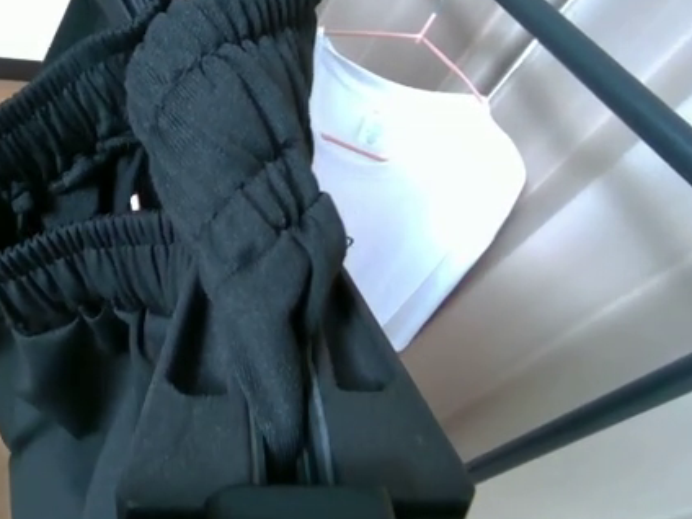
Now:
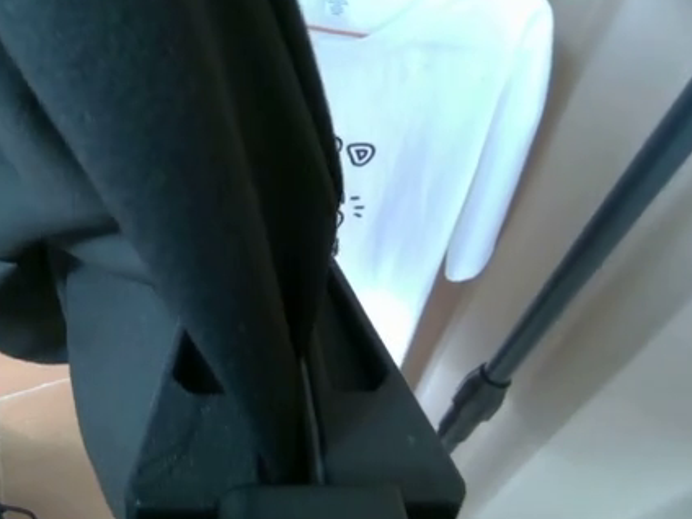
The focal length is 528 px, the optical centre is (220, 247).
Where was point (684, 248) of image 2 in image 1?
[570, 396]
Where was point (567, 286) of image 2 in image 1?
[523, 460]
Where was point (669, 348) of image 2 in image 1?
[538, 465]
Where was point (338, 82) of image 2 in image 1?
[348, 190]
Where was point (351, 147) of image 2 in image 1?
hidden
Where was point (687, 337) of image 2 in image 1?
[553, 460]
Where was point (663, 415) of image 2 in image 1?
[516, 509]
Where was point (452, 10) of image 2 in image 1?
[459, 162]
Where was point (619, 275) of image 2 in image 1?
[514, 396]
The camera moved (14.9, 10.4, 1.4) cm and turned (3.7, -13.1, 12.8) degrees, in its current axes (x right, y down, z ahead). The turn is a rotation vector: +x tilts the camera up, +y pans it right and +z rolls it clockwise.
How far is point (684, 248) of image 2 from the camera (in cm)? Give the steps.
Match in image 1: (570, 396)
Lens distortion: too large to triangulate
Estimated depth ≈ 49.4 cm
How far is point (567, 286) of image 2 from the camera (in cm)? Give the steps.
Match in image 1: (523, 460)
Lens distortion: small
Without the rotation = (523, 460) rotated by (-3.7, 13.1, -12.8) degrees = (781, 443)
Disparity in x = 781 − 567 = 214 px
Pixels from centre = 781 − 220 = 561 px
Depth = (focal length × move right − pixels from centre × move ahead) / disparity = (528 × 14.9 − 561 × 1.4) / 214 = (7867.2 − 785.4) / 214 = 7081.8 / 214 = 33.1 cm
